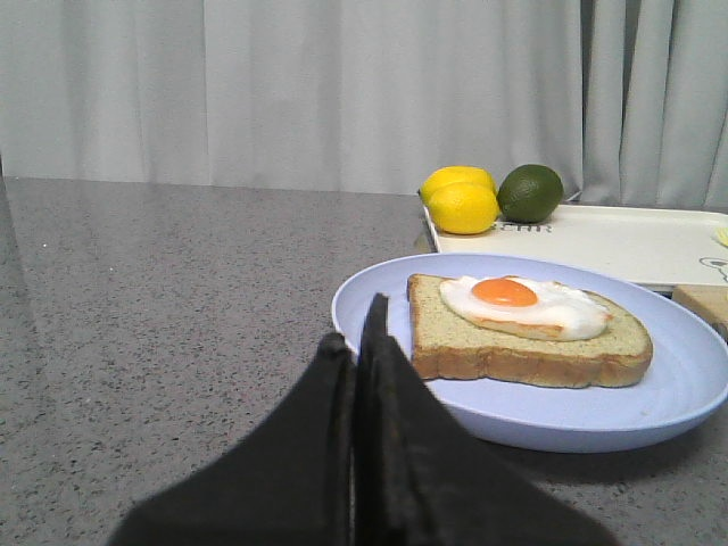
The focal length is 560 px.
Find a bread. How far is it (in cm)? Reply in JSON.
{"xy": [451, 349], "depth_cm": 30.6}
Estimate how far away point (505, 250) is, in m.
0.553
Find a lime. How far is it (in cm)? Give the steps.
Location: (531, 192)
Endpoints: (530, 164), (530, 222)
Size in the image = 222 - 164 = 58 px
Real size ≈ 6.7 cm
Depth = focal length × real size / size in the image = 560 × 6.7 / 58 = 64.7 cm
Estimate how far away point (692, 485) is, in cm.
24.6
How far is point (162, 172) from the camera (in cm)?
78.4
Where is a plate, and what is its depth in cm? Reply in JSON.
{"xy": [684, 386], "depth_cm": 30.6}
